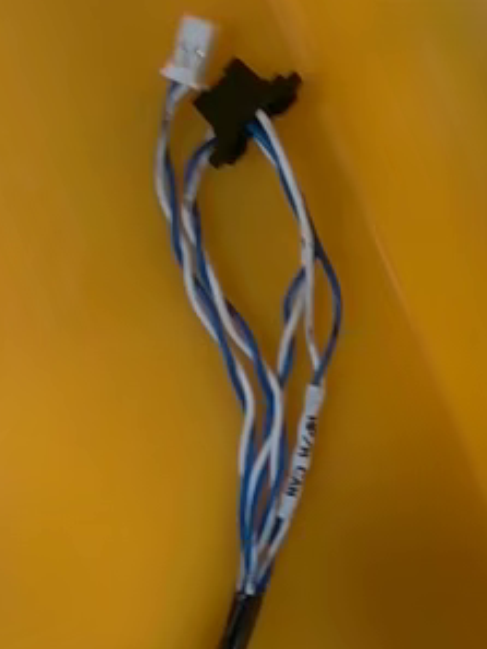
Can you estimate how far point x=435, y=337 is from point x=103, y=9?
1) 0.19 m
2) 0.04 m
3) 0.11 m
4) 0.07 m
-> 4
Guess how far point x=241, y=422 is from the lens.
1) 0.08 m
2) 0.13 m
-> 2
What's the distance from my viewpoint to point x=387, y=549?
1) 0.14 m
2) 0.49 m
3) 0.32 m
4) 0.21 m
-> 1
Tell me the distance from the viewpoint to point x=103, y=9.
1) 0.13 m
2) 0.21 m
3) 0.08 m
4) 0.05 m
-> 1
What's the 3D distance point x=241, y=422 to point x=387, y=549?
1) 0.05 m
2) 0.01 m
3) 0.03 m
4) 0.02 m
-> 3
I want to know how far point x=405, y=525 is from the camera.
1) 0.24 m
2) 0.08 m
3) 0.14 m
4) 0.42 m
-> 3
